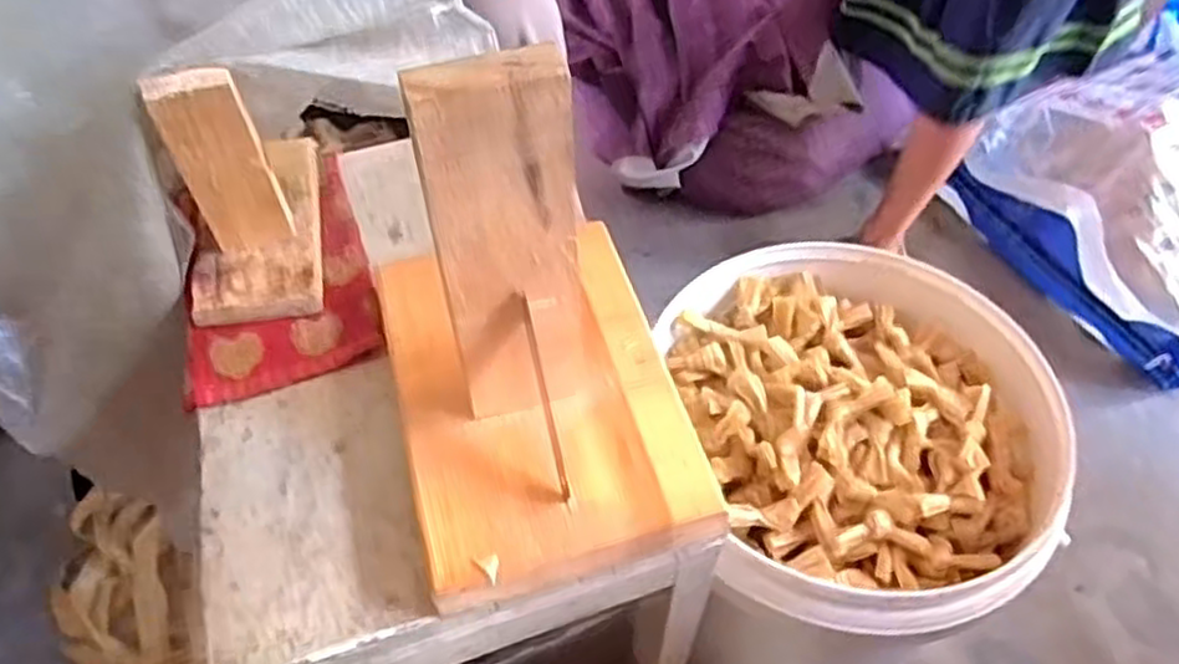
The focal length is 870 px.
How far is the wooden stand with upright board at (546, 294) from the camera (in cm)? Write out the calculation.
Endpoints: (451, 62), (580, 578)
Physical size ≈ 23.0 cm
Size in the image = √((580 - 451)² + (578 - 62)²) = 532 px
Depth = focal length · physical size / size in the image = 870 · 23.0 / 532 = 37.6 cm
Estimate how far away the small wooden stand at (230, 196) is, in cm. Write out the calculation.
Endpoints: (216, 67), (273, 319)
Physical size ≈ 14.8 cm
Size in the image = √((273 - 216)² + (319 - 67)²) = 258 px
Depth = focal length · physical size / size in the image = 870 · 14.8 / 258 = 49.9 cm
